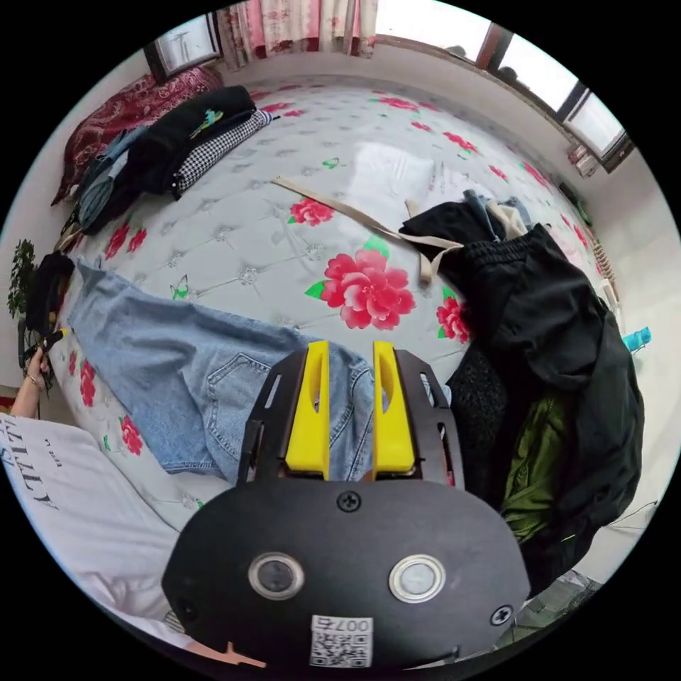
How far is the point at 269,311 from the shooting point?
0.335 metres

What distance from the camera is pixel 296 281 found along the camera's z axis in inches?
13.57

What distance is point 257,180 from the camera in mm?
381

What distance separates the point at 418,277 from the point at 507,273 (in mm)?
175

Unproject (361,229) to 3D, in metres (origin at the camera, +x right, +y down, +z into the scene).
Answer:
(0.044, -0.242, 0.367)

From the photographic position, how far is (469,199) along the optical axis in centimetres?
37.7

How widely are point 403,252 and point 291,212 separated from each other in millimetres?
252

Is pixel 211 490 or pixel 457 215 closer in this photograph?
pixel 211 490

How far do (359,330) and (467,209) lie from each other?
17.75 inches

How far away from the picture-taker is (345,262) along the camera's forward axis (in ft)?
1.162

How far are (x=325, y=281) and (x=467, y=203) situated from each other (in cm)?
45.7

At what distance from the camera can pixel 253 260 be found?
348 millimetres

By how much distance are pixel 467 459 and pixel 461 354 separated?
201 millimetres

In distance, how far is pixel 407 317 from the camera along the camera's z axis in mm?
346

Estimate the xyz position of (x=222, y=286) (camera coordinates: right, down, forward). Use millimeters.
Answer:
(-229, -120, 338)

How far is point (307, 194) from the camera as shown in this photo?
1.228ft

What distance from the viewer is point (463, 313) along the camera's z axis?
1.159 ft

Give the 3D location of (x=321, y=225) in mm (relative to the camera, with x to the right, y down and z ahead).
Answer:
(-38, -249, 364)

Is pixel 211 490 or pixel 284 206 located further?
pixel 284 206

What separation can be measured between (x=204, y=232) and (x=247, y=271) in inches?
7.29

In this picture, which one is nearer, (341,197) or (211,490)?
(211,490)
